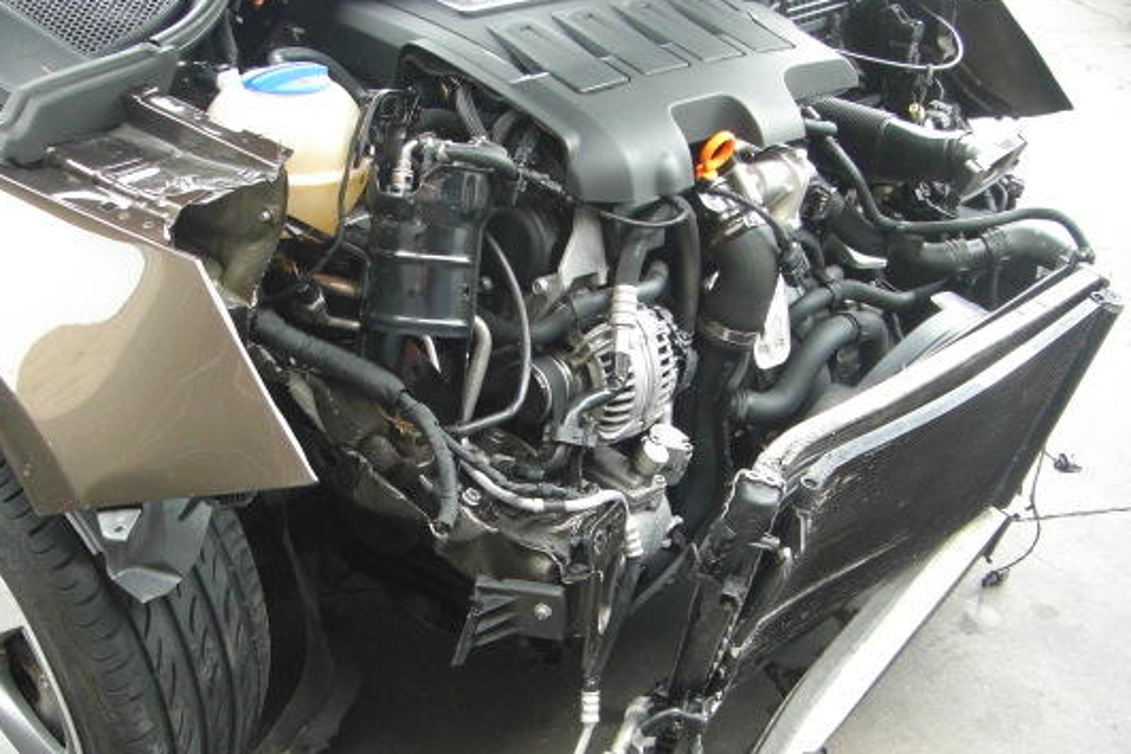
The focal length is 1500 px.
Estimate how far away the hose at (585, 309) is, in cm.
165.0
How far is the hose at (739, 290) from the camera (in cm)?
166.0
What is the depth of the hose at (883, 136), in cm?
185.0
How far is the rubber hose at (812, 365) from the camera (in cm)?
168.0
